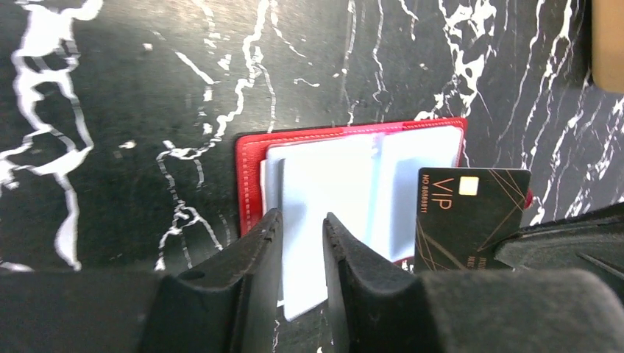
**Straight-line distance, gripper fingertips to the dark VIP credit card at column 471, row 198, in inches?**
Roughly 3.7 in

